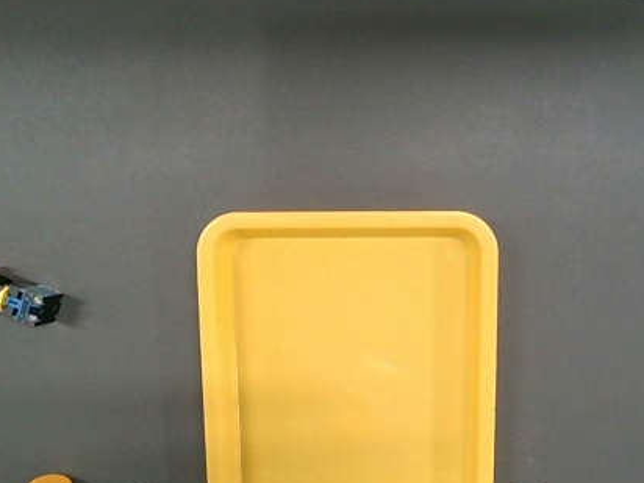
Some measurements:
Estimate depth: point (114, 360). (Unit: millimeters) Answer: Around 595 millimeters.
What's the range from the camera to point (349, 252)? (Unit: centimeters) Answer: Around 55.7 centimeters.
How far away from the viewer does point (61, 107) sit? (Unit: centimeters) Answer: Around 59.0 centimeters.
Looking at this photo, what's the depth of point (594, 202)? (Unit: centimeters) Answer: Around 53.1 centimeters.
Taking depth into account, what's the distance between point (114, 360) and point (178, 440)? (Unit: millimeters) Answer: Around 100 millimeters.
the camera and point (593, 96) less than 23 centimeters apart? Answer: No.
